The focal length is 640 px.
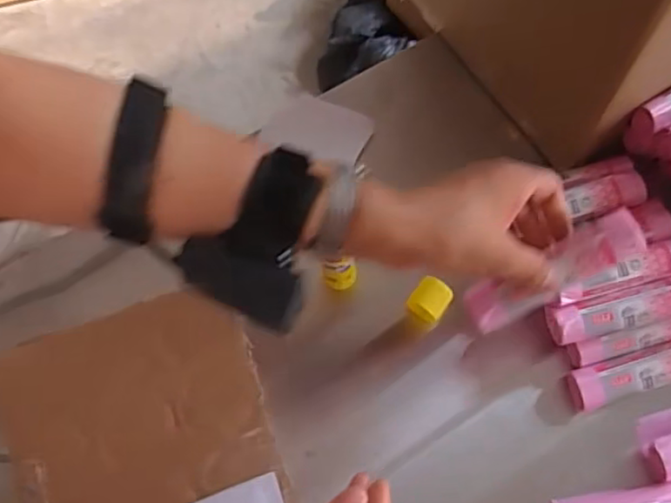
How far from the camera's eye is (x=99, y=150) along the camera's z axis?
33.2cm

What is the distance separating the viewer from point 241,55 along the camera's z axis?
4.153 ft

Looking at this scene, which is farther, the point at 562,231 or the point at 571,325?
the point at 571,325

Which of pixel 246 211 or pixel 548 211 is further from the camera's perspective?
pixel 548 211

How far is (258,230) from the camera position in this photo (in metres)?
0.350

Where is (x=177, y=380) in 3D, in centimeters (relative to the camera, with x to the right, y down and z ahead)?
(-13.1, 10.7, 54.0)

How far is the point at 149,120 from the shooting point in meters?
0.346

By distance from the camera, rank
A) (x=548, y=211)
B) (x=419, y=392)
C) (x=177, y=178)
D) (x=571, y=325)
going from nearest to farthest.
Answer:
(x=177, y=178) < (x=548, y=211) < (x=571, y=325) < (x=419, y=392)

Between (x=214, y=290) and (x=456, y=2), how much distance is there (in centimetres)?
42.6

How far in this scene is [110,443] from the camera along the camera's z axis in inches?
20.69

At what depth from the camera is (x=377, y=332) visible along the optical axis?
2.400 ft

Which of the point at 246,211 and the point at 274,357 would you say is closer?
the point at 246,211

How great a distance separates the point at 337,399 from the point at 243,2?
2.898 ft

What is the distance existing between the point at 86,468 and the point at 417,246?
1.112 ft

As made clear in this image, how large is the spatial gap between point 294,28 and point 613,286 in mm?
943

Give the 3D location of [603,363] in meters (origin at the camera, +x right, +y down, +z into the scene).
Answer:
(0.220, 0.092, 0.519)

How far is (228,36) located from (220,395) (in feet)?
3.041

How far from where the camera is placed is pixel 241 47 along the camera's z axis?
1267 mm

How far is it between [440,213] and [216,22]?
3.516 feet

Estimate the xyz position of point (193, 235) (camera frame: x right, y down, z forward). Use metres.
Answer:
(-0.078, -0.009, 0.358)

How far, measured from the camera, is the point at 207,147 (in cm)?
33.6

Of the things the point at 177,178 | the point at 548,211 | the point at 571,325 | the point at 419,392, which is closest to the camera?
the point at 177,178

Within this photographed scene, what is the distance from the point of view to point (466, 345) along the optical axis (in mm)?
699
